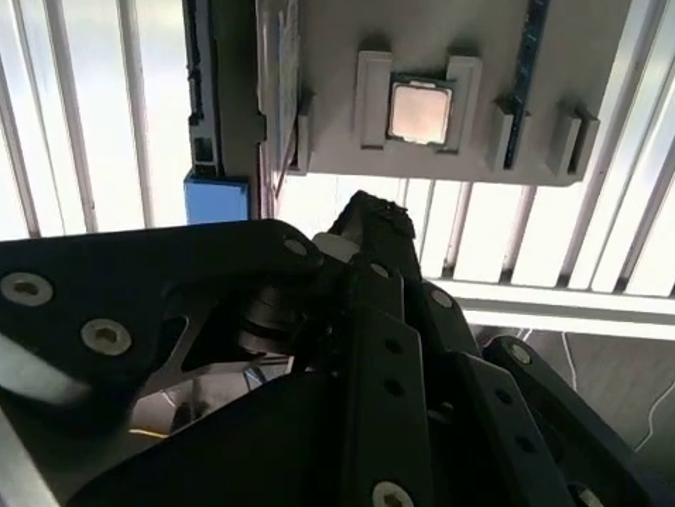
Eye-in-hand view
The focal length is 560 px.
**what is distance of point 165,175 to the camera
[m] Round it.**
About 0.35 m.

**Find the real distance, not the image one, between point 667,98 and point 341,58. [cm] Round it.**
About 19 cm.

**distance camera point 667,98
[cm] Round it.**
About 32 cm.

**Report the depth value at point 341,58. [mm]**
About 301 mm.

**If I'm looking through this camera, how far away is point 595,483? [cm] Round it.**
About 10 cm.

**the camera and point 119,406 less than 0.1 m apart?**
Yes.

